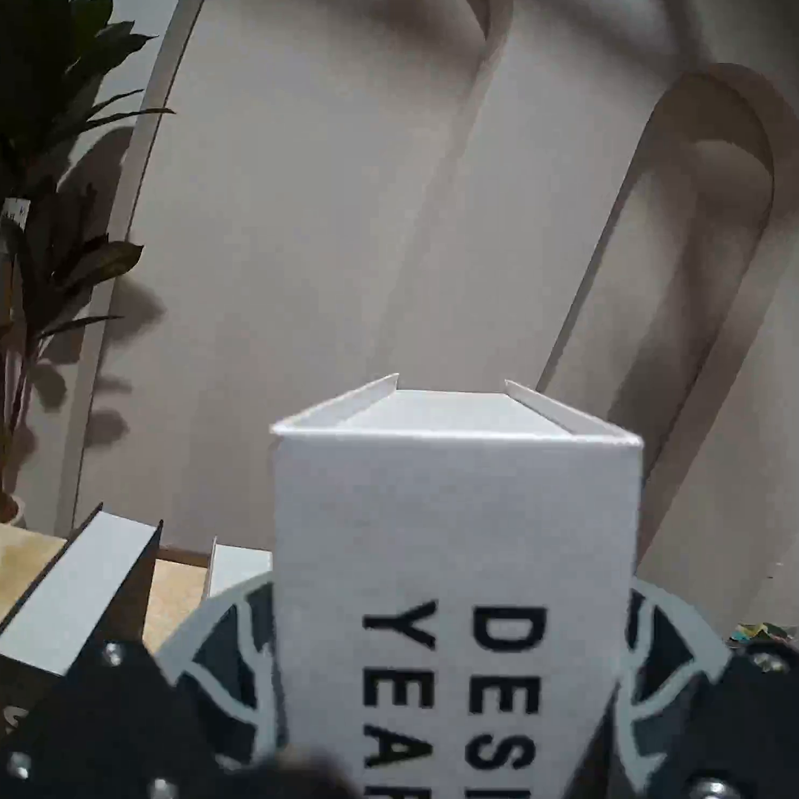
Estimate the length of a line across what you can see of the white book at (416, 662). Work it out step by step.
Real span ~ 5.4 cm
Edge pixels: (276, 662), (619, 662)
Apparent span = 619 - 276 = 343 px
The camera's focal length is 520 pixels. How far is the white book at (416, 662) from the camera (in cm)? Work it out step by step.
Depth = focal length * real span / apparent span = 520 * 5.4 / 343 = 8.2 cm
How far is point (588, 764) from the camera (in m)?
0.081
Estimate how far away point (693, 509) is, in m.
2.081
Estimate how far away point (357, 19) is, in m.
1.347
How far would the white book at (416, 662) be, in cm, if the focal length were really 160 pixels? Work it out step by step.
Depth = focal length * real span / apparent span = 160 * 5.4 / 343 = 2.5 cm
